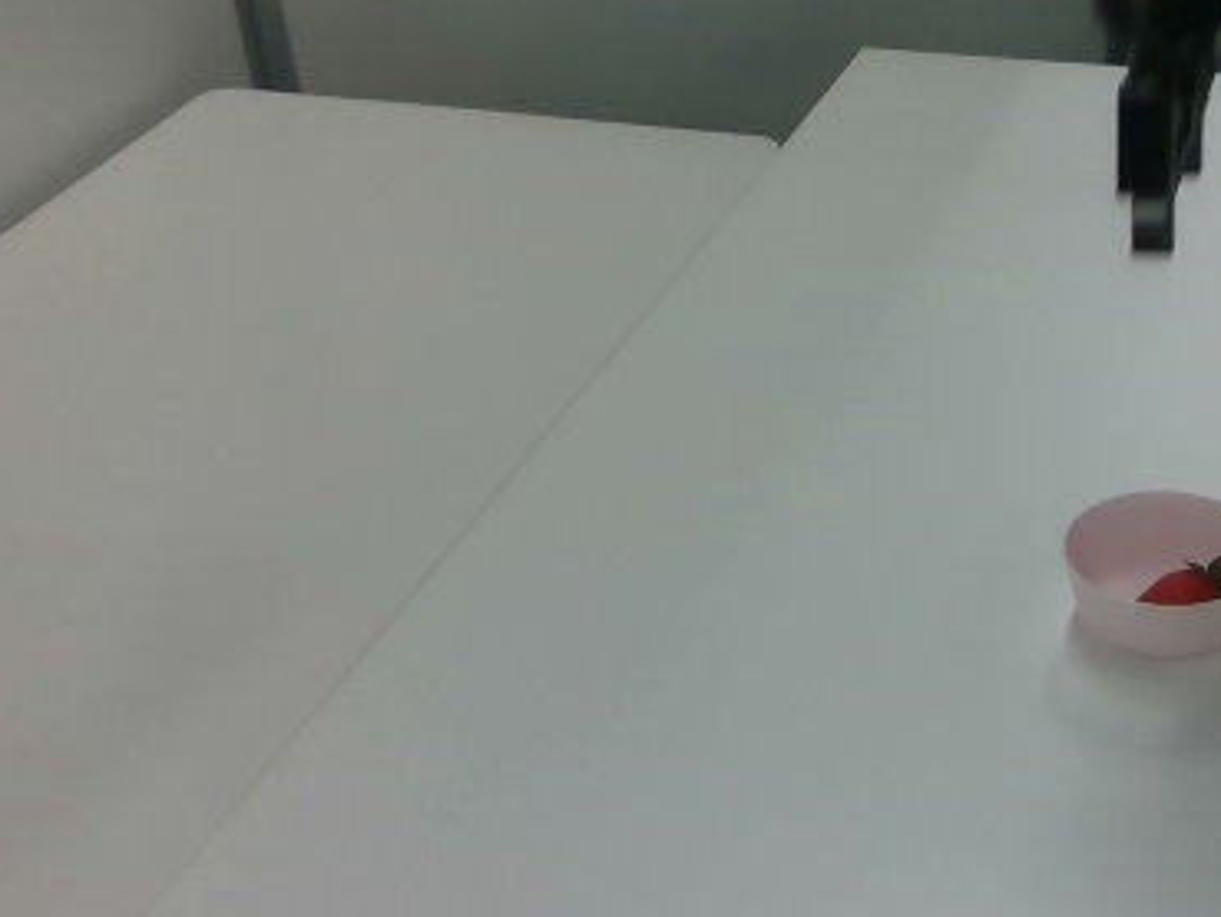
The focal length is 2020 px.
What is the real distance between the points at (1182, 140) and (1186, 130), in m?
0.005
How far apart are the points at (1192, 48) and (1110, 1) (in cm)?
6.0
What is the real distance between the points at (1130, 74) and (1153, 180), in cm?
6.2
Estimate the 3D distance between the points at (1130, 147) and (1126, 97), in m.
0.025
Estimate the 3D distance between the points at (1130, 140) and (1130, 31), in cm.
5.5
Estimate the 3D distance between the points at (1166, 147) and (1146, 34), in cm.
5.7
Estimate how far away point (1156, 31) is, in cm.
98.7
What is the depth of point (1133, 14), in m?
0.988
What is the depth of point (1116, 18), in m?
0.996
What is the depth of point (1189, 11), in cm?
98.0
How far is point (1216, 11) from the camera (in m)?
0.983
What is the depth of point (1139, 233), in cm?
103.7
